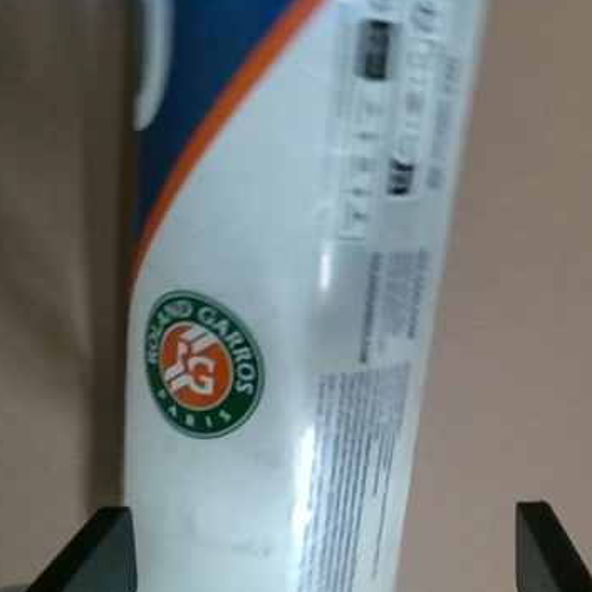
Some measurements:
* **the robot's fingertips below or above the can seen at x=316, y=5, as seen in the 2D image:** below
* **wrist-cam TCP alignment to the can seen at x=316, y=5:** 0.0 centimeters left; 11.9 centimeters up
